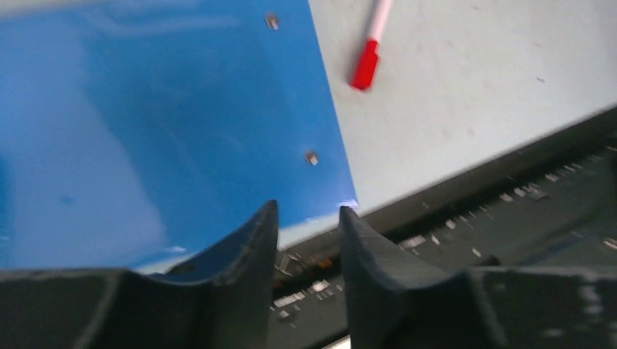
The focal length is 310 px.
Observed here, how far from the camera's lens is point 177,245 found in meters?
0.188

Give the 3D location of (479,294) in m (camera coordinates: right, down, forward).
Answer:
(0.019, 0.013, 0.034)

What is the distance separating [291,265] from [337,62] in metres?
0.145

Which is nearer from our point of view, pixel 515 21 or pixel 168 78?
pixel 168 78

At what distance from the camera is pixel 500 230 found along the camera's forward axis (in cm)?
24.9

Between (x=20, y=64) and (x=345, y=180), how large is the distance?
0.196m

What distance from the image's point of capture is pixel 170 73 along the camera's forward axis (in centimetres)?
18.2

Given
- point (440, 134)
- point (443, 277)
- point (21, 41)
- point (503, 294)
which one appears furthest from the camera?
point (440, 134)

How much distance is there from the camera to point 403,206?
23.5cm

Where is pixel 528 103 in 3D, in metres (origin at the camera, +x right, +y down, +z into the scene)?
(0.178, -0.059, 0.252)

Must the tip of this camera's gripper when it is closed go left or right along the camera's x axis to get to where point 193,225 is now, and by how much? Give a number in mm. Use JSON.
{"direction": "left", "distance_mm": 69}

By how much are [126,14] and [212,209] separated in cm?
12.2

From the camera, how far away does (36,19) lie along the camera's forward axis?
0.556ft

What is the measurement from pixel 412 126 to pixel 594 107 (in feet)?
0.567

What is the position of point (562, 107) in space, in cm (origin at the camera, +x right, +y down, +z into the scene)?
(21.2, -5.7, 25.9)

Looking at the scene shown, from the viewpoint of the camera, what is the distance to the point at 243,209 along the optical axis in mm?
193

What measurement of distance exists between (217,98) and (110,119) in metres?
0.062

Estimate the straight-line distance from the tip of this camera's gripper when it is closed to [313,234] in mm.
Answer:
76

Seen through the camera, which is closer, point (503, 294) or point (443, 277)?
point (503, 294)

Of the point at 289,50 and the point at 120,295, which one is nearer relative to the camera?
the point at 120,295

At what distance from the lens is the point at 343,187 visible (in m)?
0.203

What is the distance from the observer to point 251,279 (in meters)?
0.091

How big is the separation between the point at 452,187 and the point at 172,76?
0.212m

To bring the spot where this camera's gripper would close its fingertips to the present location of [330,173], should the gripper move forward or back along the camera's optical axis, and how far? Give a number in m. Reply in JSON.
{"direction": "forward", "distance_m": 0.052}

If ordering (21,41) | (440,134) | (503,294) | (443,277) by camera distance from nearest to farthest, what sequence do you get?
(503,294) → (443,277) → (21,41) → (440,134)

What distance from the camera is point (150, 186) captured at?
18.4cm

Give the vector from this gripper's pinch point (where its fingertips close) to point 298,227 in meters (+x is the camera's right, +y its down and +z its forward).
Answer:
(-0.006, 0.018, 0.069)
